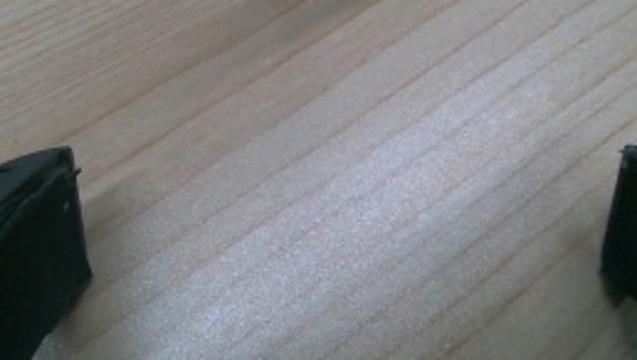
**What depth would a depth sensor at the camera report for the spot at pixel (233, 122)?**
4.3 inches

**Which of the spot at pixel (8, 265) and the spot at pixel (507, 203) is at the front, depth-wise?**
the spot at pixel (8, 265)

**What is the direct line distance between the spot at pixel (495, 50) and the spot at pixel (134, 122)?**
3.1 inches

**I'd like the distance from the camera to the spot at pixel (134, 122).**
4.2 inches

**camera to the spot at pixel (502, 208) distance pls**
4.1 inches

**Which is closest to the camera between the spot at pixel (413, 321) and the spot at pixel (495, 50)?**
the spot at pixel (413, 321)

